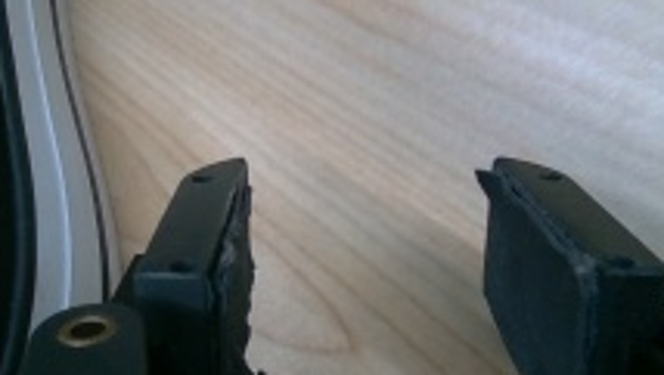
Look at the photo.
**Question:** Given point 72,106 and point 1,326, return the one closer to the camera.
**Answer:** point 1,326

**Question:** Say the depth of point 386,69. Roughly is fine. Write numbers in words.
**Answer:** thirteen centimetres

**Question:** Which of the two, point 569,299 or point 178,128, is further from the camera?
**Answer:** point 178,128

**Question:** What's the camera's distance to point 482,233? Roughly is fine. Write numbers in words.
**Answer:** twelve centimetres

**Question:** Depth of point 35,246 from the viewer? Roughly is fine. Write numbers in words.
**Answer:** ten centimetres

